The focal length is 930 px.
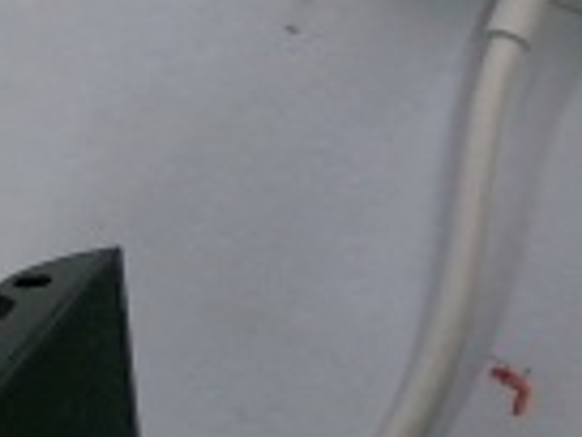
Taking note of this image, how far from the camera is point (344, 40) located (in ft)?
0.701

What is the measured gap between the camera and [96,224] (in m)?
0.215

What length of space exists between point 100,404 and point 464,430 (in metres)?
0.112

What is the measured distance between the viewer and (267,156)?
211 millimetres

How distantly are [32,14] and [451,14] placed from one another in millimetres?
97

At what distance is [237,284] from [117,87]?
0.176 ft

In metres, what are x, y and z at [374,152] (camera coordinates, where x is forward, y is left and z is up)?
(0.208, -0.019, 0.014)

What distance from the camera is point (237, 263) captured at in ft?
0.682

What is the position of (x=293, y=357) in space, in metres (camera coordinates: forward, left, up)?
(0.202, -0.001, -0.030)

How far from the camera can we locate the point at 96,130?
219mm

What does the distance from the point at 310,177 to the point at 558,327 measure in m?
0.063

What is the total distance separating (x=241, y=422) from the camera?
0.201 m

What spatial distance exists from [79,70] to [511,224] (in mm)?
105

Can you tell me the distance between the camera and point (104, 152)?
21.7 cm

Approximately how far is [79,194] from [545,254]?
0.105 meters

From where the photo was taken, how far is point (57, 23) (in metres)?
0.225

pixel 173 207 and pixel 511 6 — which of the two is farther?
pixel 173 207

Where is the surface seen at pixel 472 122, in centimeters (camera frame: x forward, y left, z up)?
(19.5, -3.9, 2.0)

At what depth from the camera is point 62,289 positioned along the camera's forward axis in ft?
0.317
